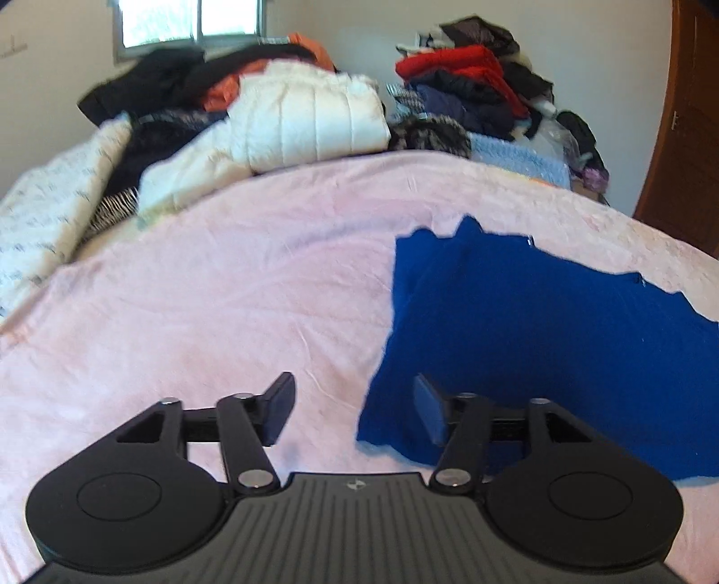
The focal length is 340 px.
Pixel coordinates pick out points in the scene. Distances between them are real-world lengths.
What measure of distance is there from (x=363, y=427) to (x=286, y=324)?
0.339ft

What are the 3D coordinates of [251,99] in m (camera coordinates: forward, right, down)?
(0.531, -0.195, -0.371)

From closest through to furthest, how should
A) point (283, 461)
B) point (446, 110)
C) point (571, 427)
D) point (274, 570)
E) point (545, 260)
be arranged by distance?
point (274, 570) → point (571, 427) → point (283, 461) → point (545, 260) → point (446, 110)

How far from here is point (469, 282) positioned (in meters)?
0.293

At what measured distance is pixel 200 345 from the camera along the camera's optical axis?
0.236 metres

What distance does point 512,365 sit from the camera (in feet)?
0.738

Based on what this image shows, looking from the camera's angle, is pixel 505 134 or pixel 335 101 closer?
pixel 335 101

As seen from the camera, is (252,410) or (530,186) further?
(530,186)

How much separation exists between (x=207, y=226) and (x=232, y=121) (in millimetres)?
249

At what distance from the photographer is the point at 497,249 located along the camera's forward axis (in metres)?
0.340

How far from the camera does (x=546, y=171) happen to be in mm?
753

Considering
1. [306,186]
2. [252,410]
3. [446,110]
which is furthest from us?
[446,110]

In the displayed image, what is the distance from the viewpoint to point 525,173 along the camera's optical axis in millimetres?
771

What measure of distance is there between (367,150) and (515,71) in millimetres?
1458

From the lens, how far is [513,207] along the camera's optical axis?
462 millimetres

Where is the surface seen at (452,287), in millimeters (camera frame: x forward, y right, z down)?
(285, 83, -10)

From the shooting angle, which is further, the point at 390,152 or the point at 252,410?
the point at 390,152

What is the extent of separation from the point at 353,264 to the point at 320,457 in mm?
189

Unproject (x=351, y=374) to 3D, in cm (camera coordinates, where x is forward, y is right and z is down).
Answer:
(22.8, -0.3, 5.2)

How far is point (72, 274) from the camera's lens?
30.8cm

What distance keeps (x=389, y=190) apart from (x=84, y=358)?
0.423m

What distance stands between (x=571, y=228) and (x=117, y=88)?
111.9 cm

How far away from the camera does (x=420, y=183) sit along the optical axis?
0.484m
